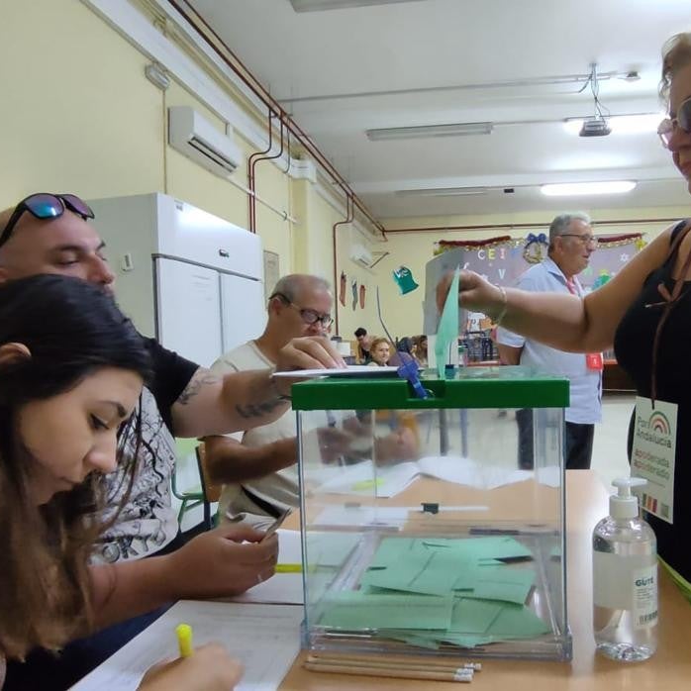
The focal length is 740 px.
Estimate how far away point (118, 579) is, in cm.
102.2
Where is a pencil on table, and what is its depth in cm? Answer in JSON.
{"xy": [392, 664], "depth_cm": 76.9}
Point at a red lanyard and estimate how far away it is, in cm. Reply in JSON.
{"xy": [687, 264], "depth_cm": 101.2}
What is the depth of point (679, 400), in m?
0.93
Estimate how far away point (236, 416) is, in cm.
146.9
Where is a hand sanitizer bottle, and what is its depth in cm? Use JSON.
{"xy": [626, 578], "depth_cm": 75.7}
